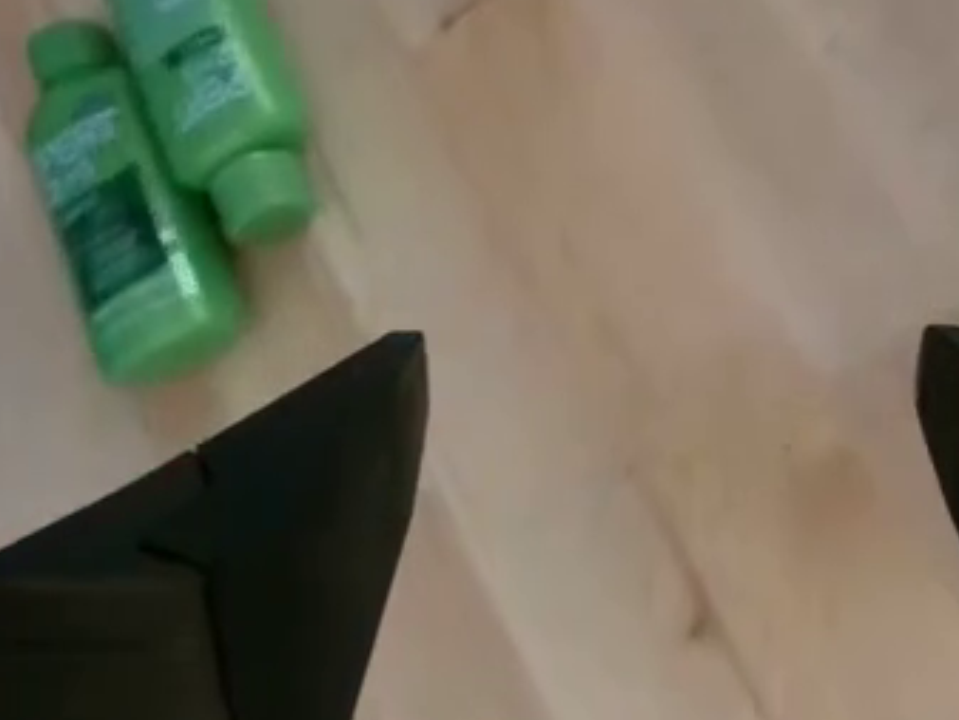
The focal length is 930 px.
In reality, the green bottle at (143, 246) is 3.1 centimeters wide.
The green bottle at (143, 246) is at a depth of 22.6 centimeters.
